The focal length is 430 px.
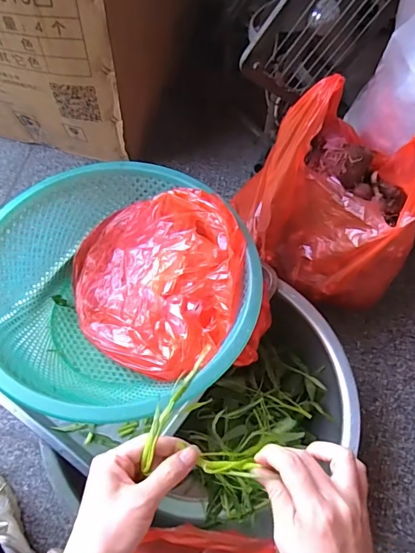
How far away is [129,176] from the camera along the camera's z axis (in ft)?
1.976

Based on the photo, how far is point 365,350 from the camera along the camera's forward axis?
2.493 feet

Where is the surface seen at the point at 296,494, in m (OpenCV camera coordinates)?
(0.063, 0.155, 0.306)

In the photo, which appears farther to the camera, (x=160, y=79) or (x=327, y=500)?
(x=160, y=79)

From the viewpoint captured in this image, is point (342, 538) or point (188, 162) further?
point (188, 162)

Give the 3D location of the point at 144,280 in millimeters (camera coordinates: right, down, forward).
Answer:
(-86, 6, 586)

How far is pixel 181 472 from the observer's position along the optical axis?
1.086ft

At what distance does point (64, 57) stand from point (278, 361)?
58.9cm

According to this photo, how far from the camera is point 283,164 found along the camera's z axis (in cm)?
60.1

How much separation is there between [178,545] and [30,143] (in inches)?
31.51

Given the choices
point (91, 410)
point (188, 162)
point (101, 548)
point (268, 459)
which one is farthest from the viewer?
point (188, 162)

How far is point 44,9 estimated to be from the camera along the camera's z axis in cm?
60.7

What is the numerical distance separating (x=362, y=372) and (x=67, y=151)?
0.721m

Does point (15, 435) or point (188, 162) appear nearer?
point (15, 435)

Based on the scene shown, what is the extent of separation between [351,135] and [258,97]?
0.271 metres

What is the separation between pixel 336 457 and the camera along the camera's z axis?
33.1 centimetres

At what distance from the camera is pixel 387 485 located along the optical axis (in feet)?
2.205

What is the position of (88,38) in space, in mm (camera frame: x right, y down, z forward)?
(-176, -353, 645)

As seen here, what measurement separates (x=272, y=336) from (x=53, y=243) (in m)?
0.376

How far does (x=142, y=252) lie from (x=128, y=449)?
1.088 ft

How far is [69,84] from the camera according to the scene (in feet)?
2.344

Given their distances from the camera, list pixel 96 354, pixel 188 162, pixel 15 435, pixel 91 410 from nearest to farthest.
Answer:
pixel 91 410 < pixel 96 354 < pixel 15 435 < pixel 188 162

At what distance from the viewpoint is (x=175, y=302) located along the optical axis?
1.878ft
